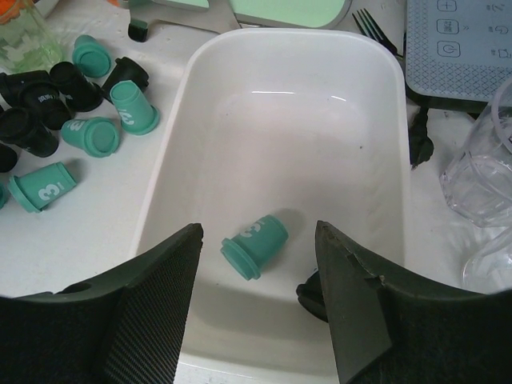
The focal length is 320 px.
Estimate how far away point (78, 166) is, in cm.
29.1
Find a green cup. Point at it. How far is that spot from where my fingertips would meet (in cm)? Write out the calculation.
Where the fingertips would meet: pixel (246, 231), depth ≈ 14.9 cm
Green cup: pixel (38, 188), depth ≈ 25.5 cm
Ahead = object depth - fingertip depth = 25.5 - 14.9 = 10.6 cm
Right of the fingertips ≈ -17.5 cm
Down from the fingertips ≈ -2.2 cm
Distance = √(ahead² + right² + down²) = √(10.6² + (-17.5)² + (-2.2)²) = 20.6 cm
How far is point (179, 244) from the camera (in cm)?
11.5
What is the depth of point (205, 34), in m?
0.347
